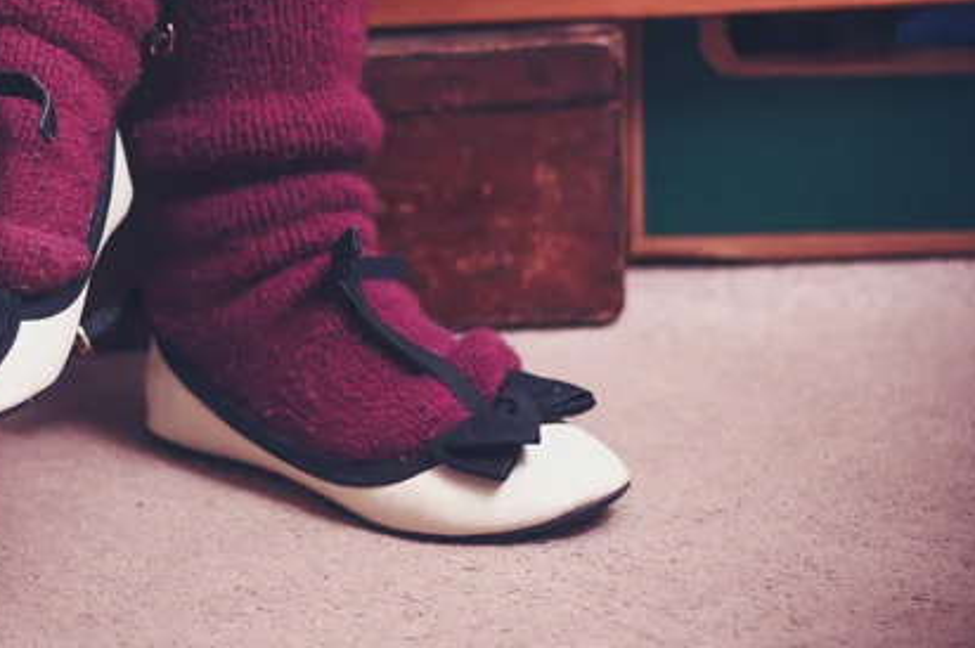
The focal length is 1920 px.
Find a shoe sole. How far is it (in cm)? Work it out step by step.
Location: (424, 495)
Edge pixels: (150, 429), (609, 504)
Apparent size = √((609 - 150)² + (504 - 429)²) = 465 px
Actual size ≈ 20.4 cm
Distance from the camera = focal length × actual size / apparent size = 1920 × 20.4 / 465 = 84.2 cm
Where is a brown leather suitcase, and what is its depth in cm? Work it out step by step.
Location: (505, 171)
Edge pixels: (476, 31), (538, 325)
Apparent size = √((538 - 476)² + (325 - 31)²) = 300 px
Actual size ≈ 16.9 cm
Distance from the camera = focal length × actual size / apparent size = 1920 × 16.9 / 300 = 108.2 cm
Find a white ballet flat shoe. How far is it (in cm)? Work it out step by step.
Location: (443, 476)
Edge pixels: (145, 391), (628, 486)
Apparent size = √((628 - 145)² + (486 - 391)²) = 492 px
Actual size ≈ 21.7 cm
Distance from the camera = focal length × actual size / apparent size = 1920 × 21.7 / 492 = 84.7 cm
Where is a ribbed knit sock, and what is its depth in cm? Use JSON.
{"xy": [282, 178], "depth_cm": 90.0}
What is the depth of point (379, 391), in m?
0.87
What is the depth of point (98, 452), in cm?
95.8
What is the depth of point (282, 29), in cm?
88.2
